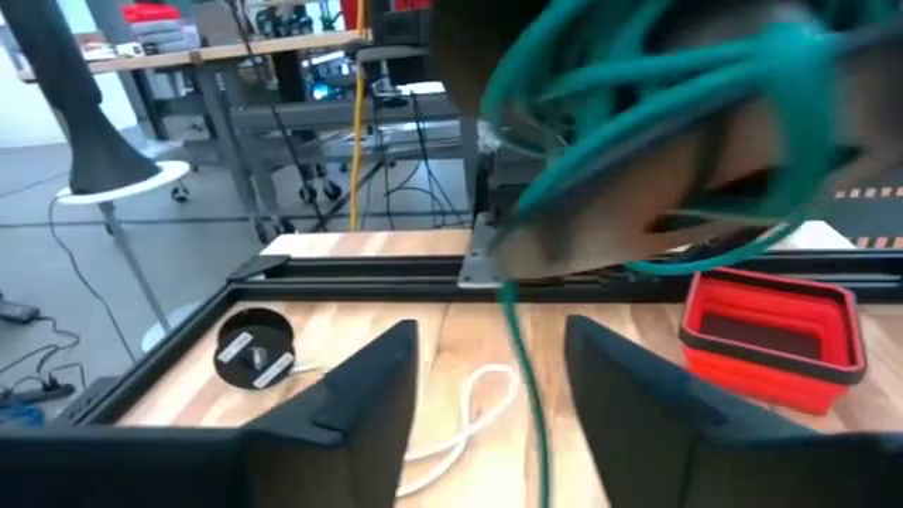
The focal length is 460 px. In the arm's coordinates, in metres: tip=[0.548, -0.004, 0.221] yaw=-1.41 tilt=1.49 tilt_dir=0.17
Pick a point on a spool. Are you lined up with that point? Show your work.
Spool: pixel (256, 350)
Where the gripper would land, going straight down: below the image
Gap right in the image ≈ -0.207 m
Gap up in the image ≈ 0.238 m
Image right, in the arm's axes = (cos(yaw), sin(yaw)) = (cos(-1.41), sin(-1.41)) = (0.160, -0.987)
Image up, in the arm's axes = (-sin(yaw), cos(yaw)) = (0.987, 0.160)
Move = gap right * image right + gap up * image up = -0.207 * (0.160, -0.987) + 0.238 * (0.987, 0.160) = (0.202, 0.242) m
Target = tip + move = (0.548, -0.004) + (0.202, 0.242) = (0.750, 0.238) m
Length of the move = sqrt(0.202^2 + 0.242^2) = 0.315 m
Lined up (within 0.02 m)? 0.315 >= 0.02, so no
